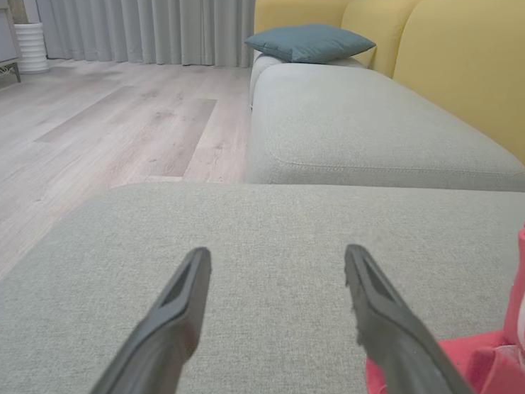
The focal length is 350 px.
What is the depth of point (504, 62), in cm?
82.8
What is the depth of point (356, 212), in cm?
40.1
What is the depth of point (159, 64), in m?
3.42
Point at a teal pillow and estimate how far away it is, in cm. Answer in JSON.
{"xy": [312, 42], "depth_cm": 156.9}
